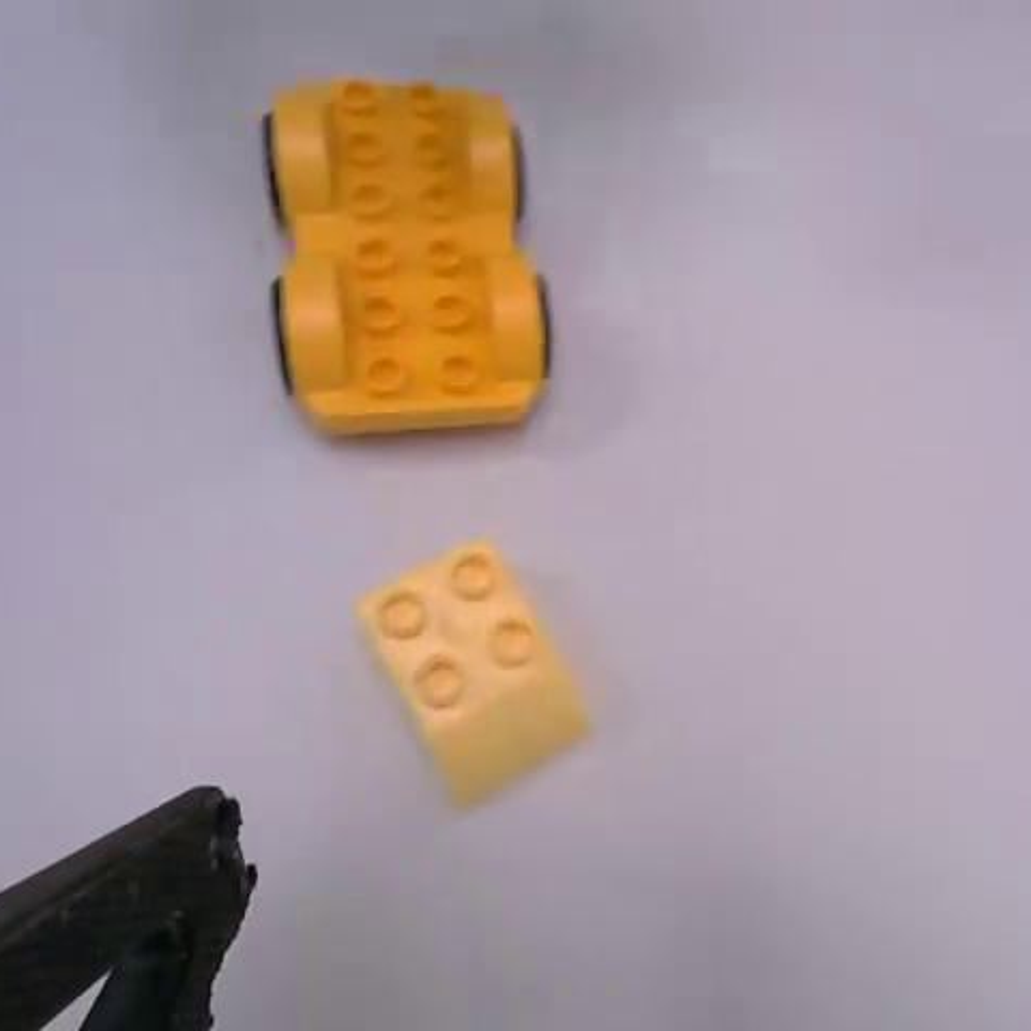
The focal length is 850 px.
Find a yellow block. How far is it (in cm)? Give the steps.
Location: (480, 675)
Opposite edges: (424, 568), (528, 770)
Apparent size = √((528 − 424)² + (770 − 568)²) = 227 px
Real size ≈ 4.7 cm
Distance = focal length × real size ÷ apparent size = 850 × 4.7 ÷ 227 = 17.6 cm
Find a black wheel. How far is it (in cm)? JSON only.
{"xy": [276, 295], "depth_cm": 18.1}
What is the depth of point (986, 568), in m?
0.231
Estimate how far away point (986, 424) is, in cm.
24.8
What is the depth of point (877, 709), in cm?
20.8
